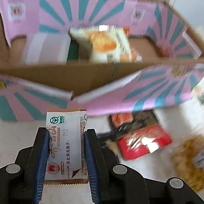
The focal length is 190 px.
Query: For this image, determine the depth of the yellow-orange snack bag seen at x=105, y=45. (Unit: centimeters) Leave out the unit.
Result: 26.9
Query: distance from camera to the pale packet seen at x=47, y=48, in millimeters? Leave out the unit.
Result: 247
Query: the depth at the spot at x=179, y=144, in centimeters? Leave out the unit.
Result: 26.8
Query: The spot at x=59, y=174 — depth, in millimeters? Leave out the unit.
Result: 112
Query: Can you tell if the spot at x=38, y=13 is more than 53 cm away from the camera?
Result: no
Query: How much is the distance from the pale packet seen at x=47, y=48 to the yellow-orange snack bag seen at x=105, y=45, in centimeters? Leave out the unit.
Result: 8.5
